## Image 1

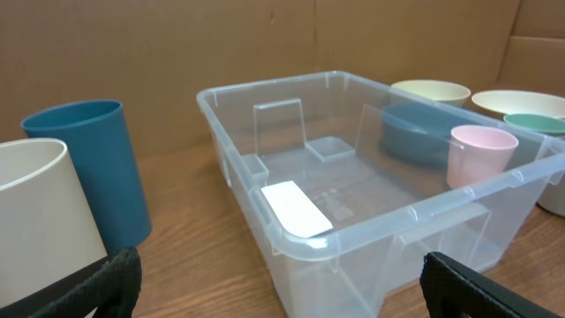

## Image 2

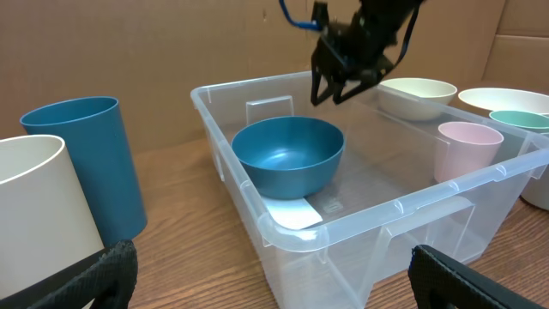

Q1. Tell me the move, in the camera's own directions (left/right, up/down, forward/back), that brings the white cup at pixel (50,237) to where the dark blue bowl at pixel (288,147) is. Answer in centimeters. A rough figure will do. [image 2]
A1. Right 19 centimetres / up 8 centimetres / forward 28 centimetres

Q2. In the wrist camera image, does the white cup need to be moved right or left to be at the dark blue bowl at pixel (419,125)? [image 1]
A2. Right

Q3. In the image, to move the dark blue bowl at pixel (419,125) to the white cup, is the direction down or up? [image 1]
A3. Down

